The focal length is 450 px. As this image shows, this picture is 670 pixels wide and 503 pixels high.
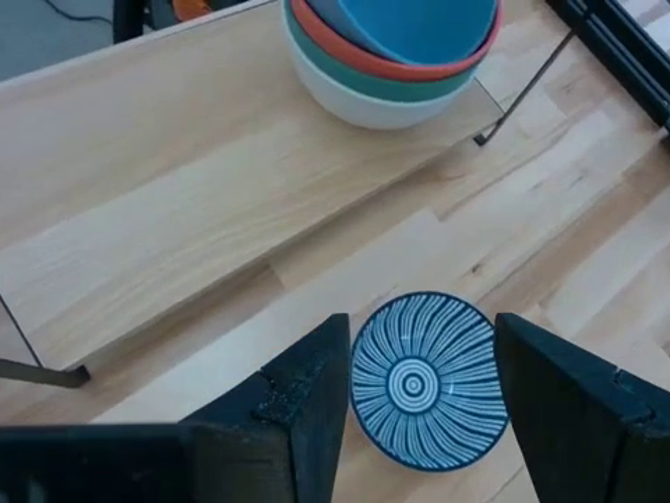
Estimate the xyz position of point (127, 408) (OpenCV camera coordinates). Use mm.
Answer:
(-141, 108, 325)

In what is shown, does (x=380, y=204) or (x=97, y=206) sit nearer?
(x=97, y=206)

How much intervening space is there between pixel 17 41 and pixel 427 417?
63.72 inches

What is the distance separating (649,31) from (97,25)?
1508 mm

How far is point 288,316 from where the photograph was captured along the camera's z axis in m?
0.36

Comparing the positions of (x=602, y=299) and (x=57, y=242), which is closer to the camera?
(x=57, y=242)

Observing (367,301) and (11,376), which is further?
(367,301)

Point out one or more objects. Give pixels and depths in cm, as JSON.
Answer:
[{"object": "patterned bowl", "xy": [429, 380], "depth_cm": 35.1}]

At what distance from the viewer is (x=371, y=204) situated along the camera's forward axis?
40.8cm

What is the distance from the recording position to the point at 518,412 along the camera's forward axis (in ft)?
0.29

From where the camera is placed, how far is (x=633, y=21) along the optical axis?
53.6cm

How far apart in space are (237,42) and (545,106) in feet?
1.08

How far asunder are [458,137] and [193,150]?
0.724 ft

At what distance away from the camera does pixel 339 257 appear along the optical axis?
1.266 ft

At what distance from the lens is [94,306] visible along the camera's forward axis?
0.992ft

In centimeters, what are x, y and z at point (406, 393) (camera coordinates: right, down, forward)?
(5.6, 11.0, 34.6)

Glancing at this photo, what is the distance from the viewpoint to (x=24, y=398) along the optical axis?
0.32 m

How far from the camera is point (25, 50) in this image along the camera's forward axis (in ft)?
4.58
